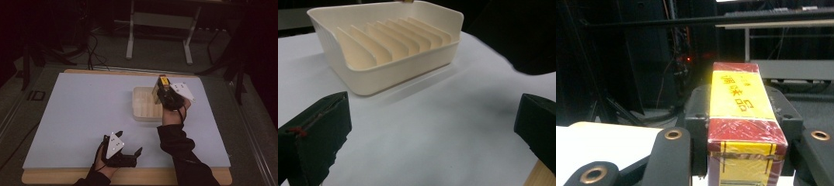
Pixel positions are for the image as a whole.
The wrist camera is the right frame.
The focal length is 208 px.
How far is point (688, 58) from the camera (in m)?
2.05
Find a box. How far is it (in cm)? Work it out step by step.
Pixel: (744, 136)
Opposite edges: (706, 135), (784, 135)
Size in the image = 784 - 706 = 78 px
Actual size ≈ 2.6 cm
Depth = focal length · actual size / size in the image = 208 · 2.6 / 78 = 6.9 cm
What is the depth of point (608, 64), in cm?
139.2
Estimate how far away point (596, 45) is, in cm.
134.2
